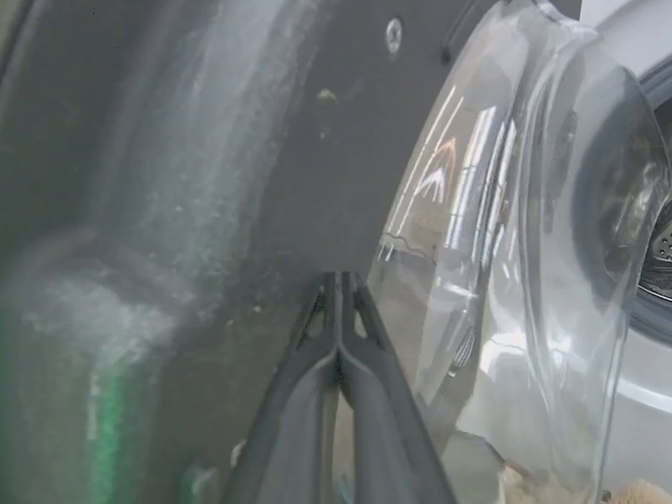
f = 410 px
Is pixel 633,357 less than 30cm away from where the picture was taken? Nope.
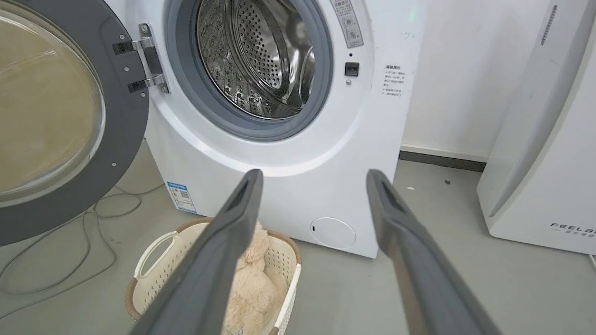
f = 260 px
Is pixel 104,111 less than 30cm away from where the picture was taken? Nope.
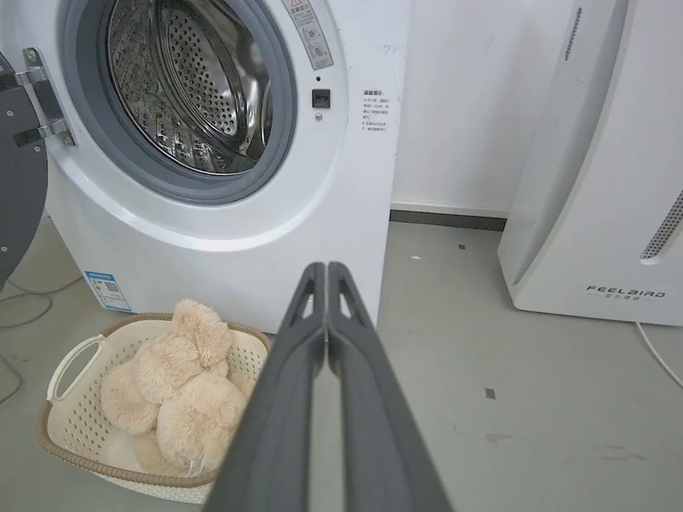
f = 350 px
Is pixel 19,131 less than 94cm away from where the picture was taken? Yep.
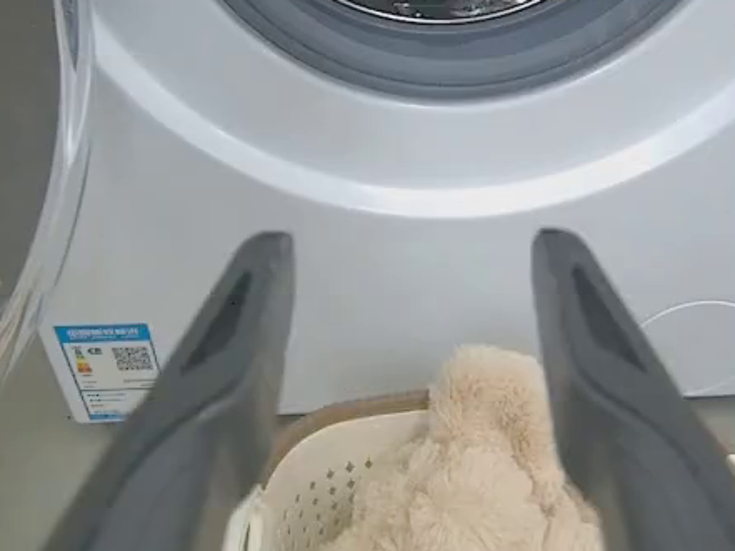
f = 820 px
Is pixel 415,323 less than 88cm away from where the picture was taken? Yep.
